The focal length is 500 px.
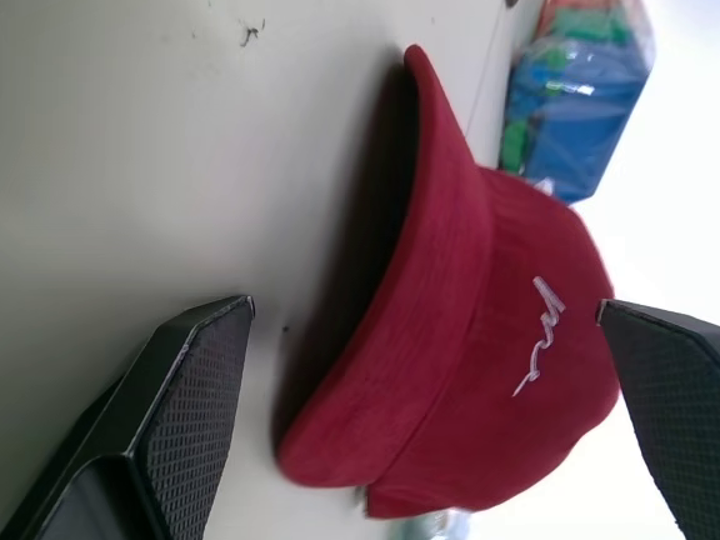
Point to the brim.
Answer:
(376, 390)

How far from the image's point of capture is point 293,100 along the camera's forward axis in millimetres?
99

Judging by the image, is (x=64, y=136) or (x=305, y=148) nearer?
(x=64, y=136)

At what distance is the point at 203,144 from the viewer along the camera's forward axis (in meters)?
0.083

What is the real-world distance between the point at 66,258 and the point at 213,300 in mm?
31

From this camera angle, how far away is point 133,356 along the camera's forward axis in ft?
0.261

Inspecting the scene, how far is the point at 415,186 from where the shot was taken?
11.5 cm

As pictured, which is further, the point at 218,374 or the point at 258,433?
the point at 258,433

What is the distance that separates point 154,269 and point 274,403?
0.056 metres

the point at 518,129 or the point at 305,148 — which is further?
the point at 518,129

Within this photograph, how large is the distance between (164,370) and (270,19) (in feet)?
0.212

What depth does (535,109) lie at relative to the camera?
1.355 ft

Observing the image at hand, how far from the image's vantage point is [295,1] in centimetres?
9.3

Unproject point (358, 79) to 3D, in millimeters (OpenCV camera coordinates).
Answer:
(-1, -48, 123)

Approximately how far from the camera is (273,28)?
90mm

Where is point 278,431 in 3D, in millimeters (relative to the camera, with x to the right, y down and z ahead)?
(-21, 42, 126)

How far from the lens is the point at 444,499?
231 millimetres

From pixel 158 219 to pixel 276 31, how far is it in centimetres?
4.1
